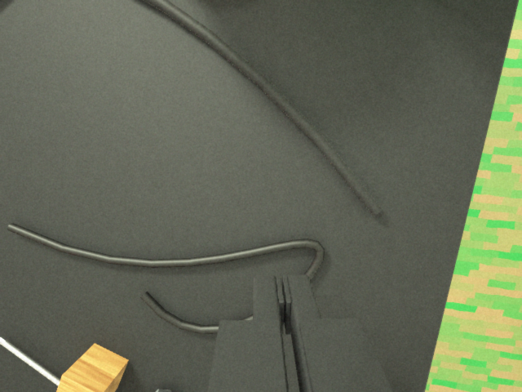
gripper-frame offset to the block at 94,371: 12.1 cm left, 9.2 cm down, 3.7 cm forward
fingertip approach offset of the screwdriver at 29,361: 5.5 cm
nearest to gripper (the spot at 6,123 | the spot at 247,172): the spot at 247,172
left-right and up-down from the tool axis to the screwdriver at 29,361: 18.0 cm left, 10.2 cm down
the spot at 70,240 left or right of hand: left
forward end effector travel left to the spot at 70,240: 7.1 cm
